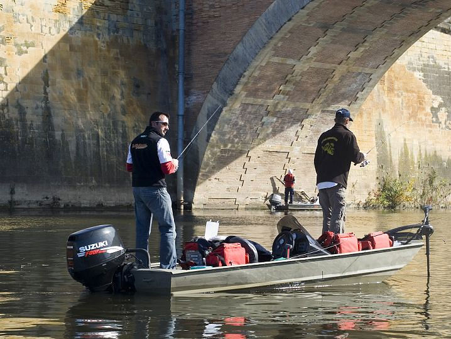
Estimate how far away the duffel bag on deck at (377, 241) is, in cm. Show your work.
Edge pixels: (358, 244), (392, 240)
Real size ≈ 31.6 cm
Size in pixels = √((392 - 358)² + (244 - 240)²) = 34 px
Focal length ≈ 1660 px
Distance = focal length · real size / size in pixels = 1660 · 31.6 / 34 = 1542.8 cm
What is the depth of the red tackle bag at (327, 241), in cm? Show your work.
Edge pixels: (330, 231), (330, 253)
Real size ≈ 19.7 cm
Size in pixels = 253 - 231 = 22 px
Distance = focal length · real size / size in pixels = 1660 · 19.7 / 22 = 1486.5 cm
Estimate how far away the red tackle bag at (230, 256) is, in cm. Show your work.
Edge pixels: (205, 258), (248, 255)
Real size ≈ 34.4 cm
Size in pixels = √((248 - 205)² + (258 - 255)²) = 43 px
Distance = focal length · real size / size in pixels = 1660 · 34.4 / 43 = 1328.0 cm
